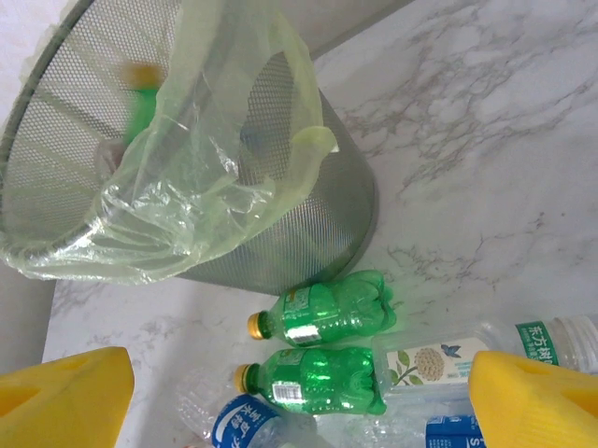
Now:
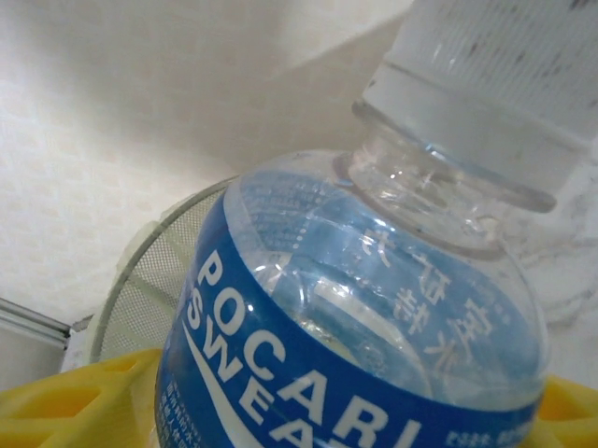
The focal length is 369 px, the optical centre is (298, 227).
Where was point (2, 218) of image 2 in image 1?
out of view
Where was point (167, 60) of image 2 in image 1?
out of view
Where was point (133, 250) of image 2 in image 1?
[35, 61]
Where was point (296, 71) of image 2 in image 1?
out of view
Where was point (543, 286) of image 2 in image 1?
[530, 88]
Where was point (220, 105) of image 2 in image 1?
out of view
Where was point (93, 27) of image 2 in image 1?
out of view
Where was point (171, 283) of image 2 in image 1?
[92, 103]
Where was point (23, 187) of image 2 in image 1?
out of view
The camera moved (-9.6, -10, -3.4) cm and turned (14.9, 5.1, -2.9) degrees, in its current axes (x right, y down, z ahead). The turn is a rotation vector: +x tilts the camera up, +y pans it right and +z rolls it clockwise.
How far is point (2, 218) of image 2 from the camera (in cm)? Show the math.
Same point in image 1: out of view, so can't triangulate
Depth by eye: about 58.0 cm
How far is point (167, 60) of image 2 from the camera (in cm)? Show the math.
Same point in image 1: out of view, so can't triangulate
Depth by eye: about 42.6 cm
